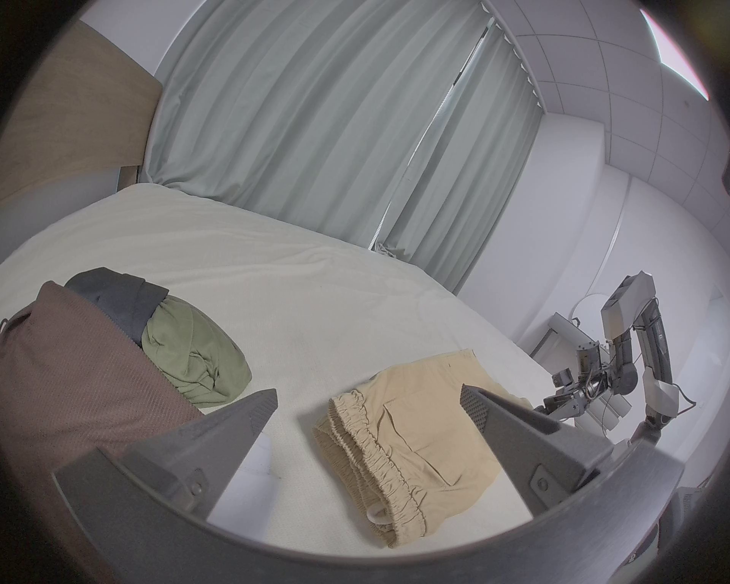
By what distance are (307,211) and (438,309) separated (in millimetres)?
884

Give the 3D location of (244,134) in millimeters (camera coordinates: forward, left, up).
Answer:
(682, 566, 746)

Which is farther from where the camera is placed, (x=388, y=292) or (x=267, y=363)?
(x=388, y=292)

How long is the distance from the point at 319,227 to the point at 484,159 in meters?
1.537

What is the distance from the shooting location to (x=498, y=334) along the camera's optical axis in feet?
3.188

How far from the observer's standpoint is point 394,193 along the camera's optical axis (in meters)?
1.246

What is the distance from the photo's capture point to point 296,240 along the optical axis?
78.0 cm

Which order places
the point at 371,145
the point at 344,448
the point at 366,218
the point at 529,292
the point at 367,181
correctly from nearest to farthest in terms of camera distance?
the point at 344,448
the point at 371,145
the point at 367,181
the point at 366,218
the point at 529,292

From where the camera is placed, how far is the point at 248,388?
0.192 m

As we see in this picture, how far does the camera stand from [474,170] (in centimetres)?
138.0

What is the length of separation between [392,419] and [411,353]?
214 millimetres

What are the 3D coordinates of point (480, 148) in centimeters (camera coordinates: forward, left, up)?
(127.5, -96.7, 120.5)

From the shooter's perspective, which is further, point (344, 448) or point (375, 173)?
point (375, 173)

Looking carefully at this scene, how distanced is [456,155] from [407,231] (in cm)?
71.0

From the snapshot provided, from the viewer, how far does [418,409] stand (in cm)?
24.8

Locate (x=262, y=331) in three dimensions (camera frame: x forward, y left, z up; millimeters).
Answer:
(276, 154, -59)

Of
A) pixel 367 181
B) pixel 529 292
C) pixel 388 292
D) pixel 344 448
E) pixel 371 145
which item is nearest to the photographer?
pixel 344 448

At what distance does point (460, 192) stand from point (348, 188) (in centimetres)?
100.0

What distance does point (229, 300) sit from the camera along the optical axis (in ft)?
0.957

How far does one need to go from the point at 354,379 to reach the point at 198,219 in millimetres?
665

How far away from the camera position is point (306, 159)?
2.953 feet

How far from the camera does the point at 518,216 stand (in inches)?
67.11

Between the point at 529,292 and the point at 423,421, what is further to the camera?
the point at 529,292
